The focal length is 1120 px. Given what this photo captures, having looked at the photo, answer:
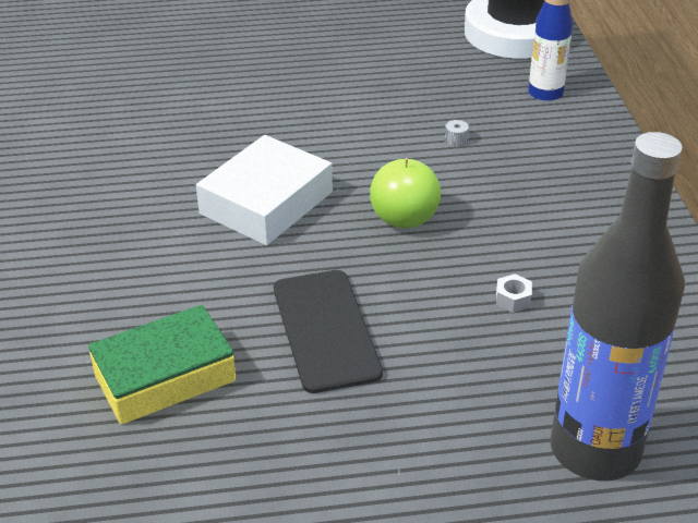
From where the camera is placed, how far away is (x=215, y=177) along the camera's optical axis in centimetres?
116.1

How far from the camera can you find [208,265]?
3.655 feet

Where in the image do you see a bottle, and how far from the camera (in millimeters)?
(622,325), 797 millimeters

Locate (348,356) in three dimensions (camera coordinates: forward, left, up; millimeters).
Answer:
(1004, 0, -85)

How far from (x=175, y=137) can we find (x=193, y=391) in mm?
408

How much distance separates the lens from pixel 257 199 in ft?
3.71

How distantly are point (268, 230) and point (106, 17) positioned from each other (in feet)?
1.76

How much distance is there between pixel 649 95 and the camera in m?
2.78

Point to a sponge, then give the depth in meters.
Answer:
(161,363), 0.958 meters

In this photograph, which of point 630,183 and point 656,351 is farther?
point 656,351

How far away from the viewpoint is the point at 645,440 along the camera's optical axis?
900 millimetres

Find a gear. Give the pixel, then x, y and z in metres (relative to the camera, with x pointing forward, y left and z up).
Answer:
(456, 133), at (1.257, -0.120, 0.143)

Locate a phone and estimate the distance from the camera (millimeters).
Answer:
(326, 331), 1029 millimeters

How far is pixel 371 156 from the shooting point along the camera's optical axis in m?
1.25

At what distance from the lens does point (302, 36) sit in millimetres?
1463

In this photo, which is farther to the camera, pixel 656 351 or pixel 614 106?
pixel 614 106

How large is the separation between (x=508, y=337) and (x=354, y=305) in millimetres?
146

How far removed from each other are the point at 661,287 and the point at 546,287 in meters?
0.30

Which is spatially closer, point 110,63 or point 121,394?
point 121,394

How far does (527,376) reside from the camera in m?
1.00

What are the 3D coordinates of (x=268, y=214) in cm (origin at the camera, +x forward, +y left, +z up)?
(111.6, 8.0, 4.7)
